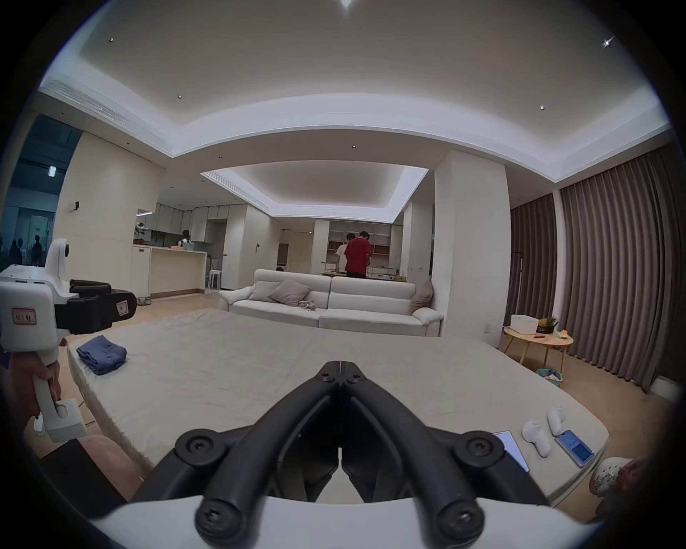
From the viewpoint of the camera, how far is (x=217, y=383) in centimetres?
49.4

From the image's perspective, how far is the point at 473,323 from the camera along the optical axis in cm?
188.5

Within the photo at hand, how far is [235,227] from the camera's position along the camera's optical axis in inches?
187.52

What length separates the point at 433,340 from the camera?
3.787ft

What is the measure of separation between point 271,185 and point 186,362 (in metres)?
4.567

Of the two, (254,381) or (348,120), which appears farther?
(348,120)

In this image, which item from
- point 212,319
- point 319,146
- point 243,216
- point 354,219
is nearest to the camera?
point 212,319

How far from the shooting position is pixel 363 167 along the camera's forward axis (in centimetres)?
324.9

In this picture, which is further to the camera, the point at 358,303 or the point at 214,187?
the point at 214,187

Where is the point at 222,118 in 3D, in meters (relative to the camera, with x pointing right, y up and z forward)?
(-1.596, 2.066, 1.843)

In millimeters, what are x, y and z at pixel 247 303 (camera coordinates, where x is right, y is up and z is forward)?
(-1160, -354, 2269)

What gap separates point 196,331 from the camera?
2.800 feet

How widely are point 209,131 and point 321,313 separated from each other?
2.966 m

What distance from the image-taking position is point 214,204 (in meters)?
4.700

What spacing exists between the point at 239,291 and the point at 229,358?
2074 mm

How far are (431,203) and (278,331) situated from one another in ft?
12.797

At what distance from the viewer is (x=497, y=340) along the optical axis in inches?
73.14

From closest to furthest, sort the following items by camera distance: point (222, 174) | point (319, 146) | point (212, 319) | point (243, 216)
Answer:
point (212, 319), point (319, 146), point (222, 174), point (243, 216)

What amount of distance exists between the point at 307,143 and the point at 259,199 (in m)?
3.435

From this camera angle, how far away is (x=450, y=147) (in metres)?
1.815

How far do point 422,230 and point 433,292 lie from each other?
76.15 inches

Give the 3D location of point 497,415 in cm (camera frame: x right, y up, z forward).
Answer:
(46.7, -42.5, 39.5)

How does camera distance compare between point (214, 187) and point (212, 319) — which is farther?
point (214, 187)
